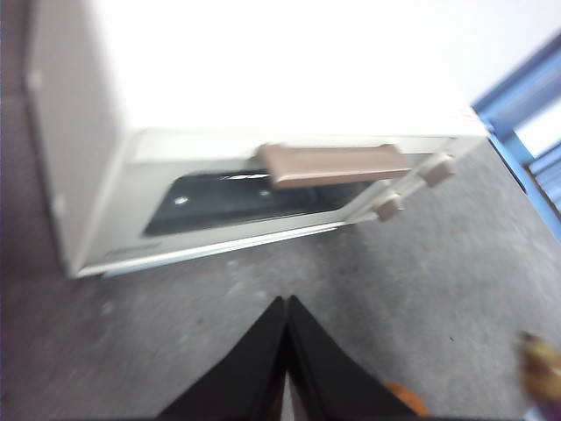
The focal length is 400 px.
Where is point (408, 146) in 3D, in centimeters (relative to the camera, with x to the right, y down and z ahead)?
(10.3, -5.4, 33.7)

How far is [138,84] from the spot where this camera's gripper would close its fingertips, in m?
0.13

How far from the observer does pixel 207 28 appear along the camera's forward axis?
239mm

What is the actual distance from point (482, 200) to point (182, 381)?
26.59 inches

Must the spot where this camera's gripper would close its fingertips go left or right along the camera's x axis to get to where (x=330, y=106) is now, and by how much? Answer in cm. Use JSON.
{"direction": "right", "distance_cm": 2.8}

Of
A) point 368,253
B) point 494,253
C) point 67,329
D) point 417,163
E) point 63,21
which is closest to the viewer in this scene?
point 63,21

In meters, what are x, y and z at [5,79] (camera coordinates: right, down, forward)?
(-0.274, -0.128, 0.388)

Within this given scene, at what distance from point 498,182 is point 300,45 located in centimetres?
73.9

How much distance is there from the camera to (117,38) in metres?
0.20

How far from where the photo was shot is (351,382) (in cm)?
7.3

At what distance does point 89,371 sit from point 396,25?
0.42 meters

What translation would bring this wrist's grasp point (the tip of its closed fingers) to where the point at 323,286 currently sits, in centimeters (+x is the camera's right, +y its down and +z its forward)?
(4.1, 5.8, 34.0)

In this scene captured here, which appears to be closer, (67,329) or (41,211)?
(67,329)

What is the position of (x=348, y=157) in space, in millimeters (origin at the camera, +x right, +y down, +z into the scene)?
(42, -37, 275)

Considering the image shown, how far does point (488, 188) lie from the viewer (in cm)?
83.2

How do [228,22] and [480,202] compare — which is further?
[480,202]

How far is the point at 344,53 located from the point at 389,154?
0.293 ft

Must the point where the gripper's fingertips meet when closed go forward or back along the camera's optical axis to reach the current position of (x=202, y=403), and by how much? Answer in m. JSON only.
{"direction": "back", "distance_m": 0.052}

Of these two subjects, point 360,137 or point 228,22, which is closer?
point 228,22

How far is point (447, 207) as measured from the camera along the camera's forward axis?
703 millimetres

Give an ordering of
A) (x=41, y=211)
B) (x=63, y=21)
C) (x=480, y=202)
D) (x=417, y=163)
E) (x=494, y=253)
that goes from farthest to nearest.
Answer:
1. (x=480, y=202)
2. (x=494, y=253)
3. (x=417, y=163)
4. (x=41, y=211)
5. (x=63, y=21)

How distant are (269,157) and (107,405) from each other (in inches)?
8.72

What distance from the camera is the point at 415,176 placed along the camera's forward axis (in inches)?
16.61

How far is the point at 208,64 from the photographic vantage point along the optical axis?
0.729 ft

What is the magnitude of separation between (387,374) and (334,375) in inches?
16.20

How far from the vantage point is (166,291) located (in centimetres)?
36.2

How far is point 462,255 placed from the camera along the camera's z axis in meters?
0.65
